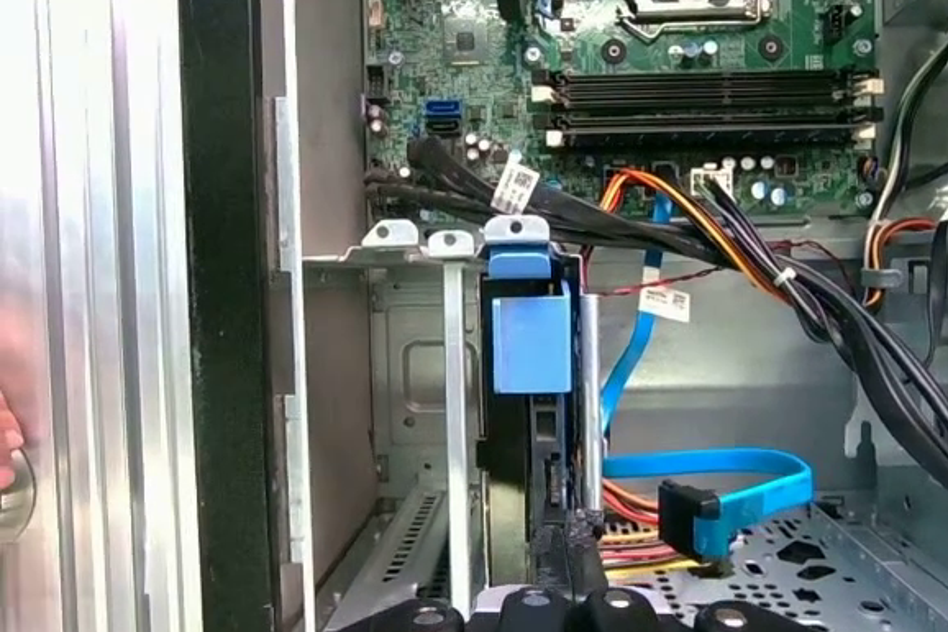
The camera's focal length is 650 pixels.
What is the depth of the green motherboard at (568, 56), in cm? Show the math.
Actual size: about 24.1 cm
Edges: (368, 56), (873, 56)
Apparent size = 873 - 368 = 505 px
Depth = focal length * actual size / apparent size = 650 * 24.1 / 505 = 31.0 cm
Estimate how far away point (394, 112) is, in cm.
31.3
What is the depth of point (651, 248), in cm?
26.1
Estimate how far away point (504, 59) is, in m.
0.31
